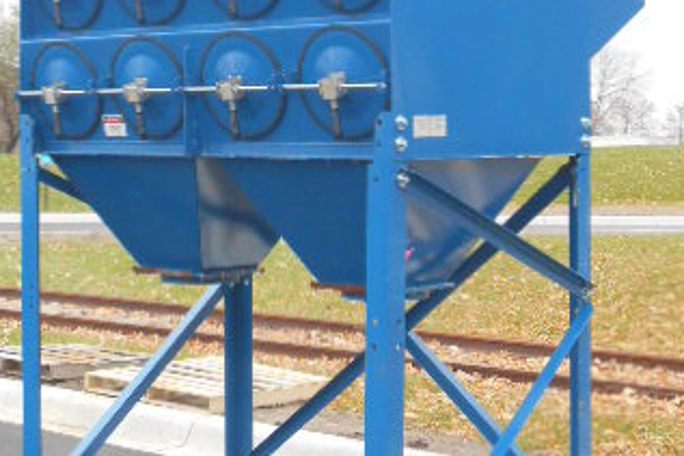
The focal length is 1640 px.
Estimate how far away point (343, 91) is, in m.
5.548
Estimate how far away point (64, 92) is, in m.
6.433
